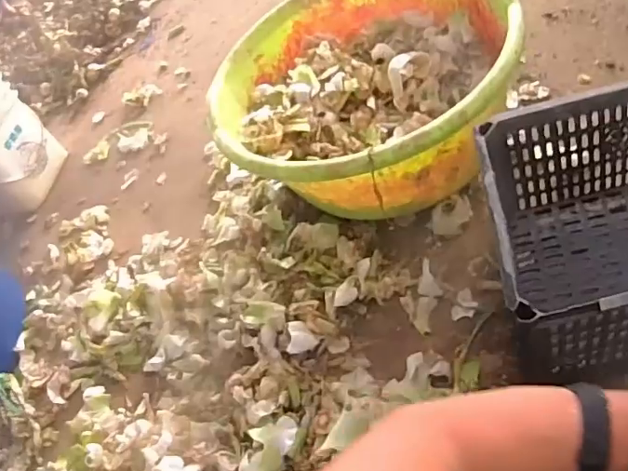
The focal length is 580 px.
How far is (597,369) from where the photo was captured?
2.318 ft

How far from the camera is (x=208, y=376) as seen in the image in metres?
0.942

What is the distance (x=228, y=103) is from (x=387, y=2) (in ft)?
1.376

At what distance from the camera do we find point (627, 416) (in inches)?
12.67

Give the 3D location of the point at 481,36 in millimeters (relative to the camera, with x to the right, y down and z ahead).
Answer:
(336, -381, 1043)

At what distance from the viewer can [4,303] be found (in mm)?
1126

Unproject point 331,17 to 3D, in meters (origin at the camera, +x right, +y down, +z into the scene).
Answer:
(0.048, -0.469, 1.182)

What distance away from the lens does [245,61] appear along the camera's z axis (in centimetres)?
111.5

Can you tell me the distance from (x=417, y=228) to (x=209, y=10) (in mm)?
1239

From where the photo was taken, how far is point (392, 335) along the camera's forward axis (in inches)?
34.67

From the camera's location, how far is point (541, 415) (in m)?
0.320

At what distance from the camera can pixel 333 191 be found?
91.9 centimetres

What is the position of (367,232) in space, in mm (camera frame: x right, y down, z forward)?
(93, -5, 990)

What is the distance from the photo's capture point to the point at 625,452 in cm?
31.7
